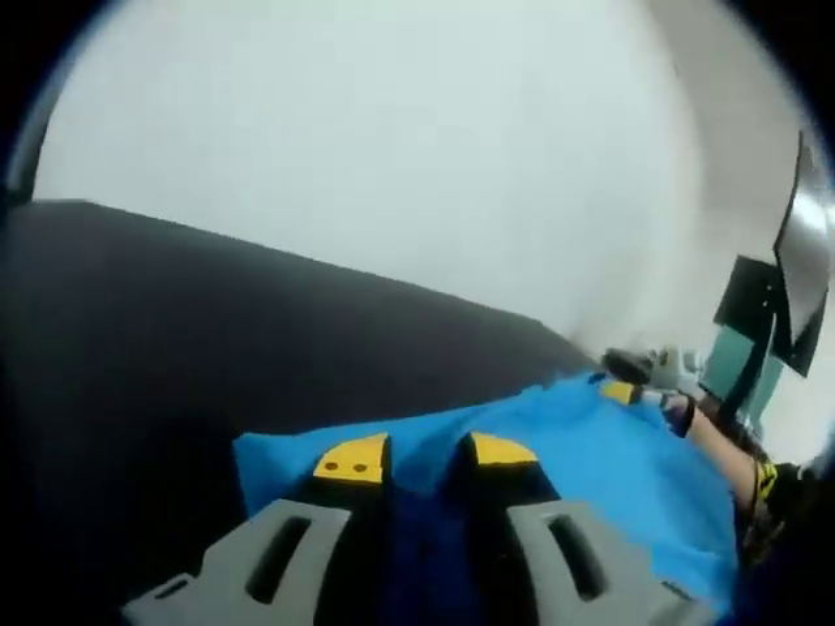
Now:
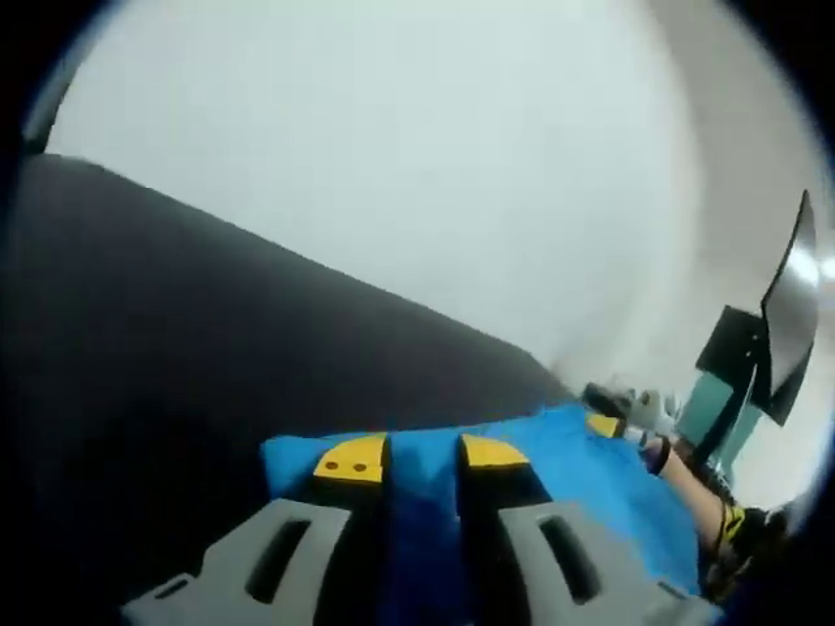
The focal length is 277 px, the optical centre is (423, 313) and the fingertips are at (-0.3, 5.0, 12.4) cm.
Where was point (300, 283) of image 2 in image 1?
[299, 282]
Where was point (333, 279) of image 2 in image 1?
[334, 274]
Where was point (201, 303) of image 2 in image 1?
[198, 313]
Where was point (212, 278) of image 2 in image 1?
[209, 289]
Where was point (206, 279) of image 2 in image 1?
[204, 291]
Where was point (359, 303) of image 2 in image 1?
[361, 293]
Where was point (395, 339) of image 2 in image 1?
[396, 324]
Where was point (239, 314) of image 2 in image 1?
[235, 319]
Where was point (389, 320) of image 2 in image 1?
[392, 306]
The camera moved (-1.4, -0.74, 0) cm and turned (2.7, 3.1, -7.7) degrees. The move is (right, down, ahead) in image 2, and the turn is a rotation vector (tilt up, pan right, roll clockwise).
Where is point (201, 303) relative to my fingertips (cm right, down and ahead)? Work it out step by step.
Same point in image 1: (198, 313)
Lens distortion: too large to triangulate
Depth ≈ 13.8 cm
Right of the camera ≈ -14.5 cm
Down from the camera ≈ -0.7 cm
Offset = (right, down, depth) - fingertips = (-14.5, -0.7, 13.8) - (-0.3, 5.0, 12.4) = (-14.2, -5.7, 1.4) cm
Would the fingertips close on that exact spot? no
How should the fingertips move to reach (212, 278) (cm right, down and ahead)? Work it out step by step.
Same point in image 1: (209, 289)
Lens distortion: too large to triangulate
Depth ≈ 16.7 cm
Right of the camera ≈ -16.4 cm
Down from the camera ≈ -2.7 cm
Offset = (right, down, depth) - fingertips = (-16.4, -2.7, 16.7) - (-0.3, 5.0, 12.4) = (-16.1, -7.7, 4.3) cm
Would the fingertips close on that exact spot? no
